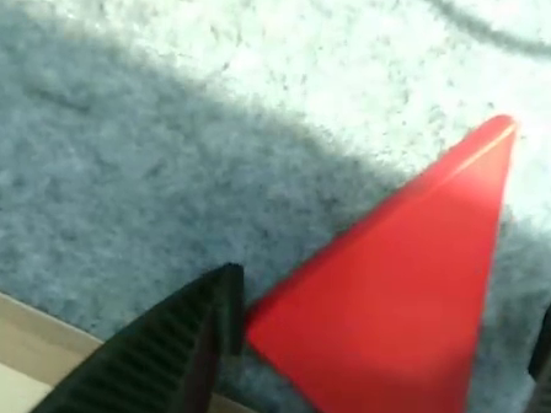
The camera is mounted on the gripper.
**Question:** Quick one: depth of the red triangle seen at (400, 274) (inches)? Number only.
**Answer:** 4.3

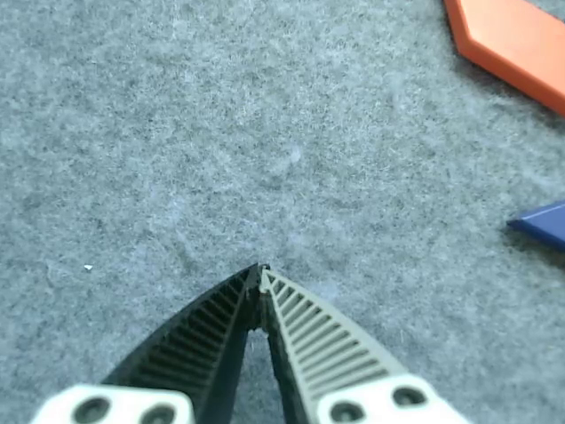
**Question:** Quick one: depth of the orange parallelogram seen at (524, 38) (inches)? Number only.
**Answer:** 5.5

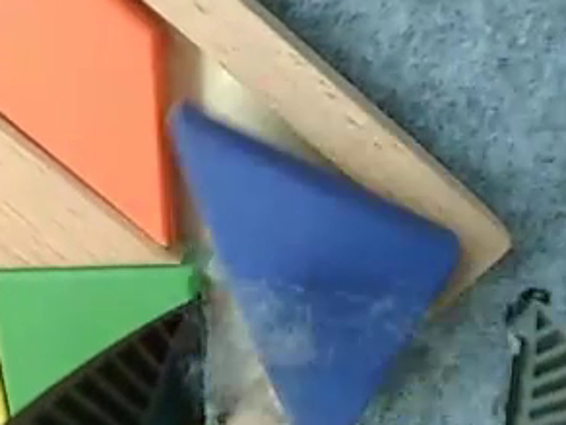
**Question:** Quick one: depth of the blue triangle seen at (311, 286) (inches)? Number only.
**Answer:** 5.3

